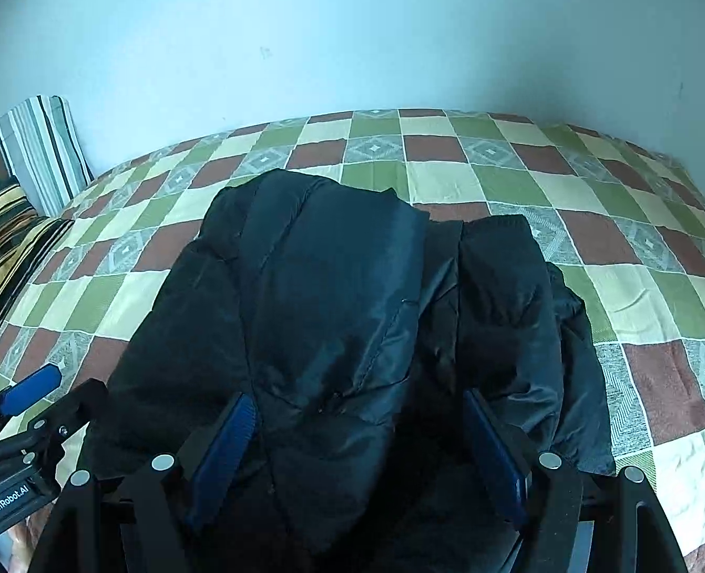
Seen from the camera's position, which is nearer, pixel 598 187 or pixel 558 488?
pixel 558 488

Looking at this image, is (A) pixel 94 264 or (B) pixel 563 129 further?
(B) pixel 563 129

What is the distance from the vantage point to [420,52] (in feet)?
1.80

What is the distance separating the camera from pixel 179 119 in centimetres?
70.0

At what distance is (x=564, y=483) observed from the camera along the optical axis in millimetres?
53

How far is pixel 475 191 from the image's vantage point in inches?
15.53

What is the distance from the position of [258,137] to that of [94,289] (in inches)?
17.39

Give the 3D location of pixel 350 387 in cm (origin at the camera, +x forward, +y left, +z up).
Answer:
(13.0, 0.1, -4.2)

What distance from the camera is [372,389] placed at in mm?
131

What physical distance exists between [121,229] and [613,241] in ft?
2.56

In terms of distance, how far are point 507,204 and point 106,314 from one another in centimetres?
54.2

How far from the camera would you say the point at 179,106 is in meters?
0.67

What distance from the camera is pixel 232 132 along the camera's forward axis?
0.68m

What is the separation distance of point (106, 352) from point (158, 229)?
230mm

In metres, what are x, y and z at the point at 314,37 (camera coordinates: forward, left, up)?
(0.550, 0.086, 0.555)

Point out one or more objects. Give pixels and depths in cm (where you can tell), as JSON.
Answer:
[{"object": "jacket", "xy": [332, 297]}, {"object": "pale wall", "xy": [353, 40], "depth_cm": 54.8}]

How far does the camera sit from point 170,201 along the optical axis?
0.50 meters

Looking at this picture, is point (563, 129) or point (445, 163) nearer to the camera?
point (445, 163)
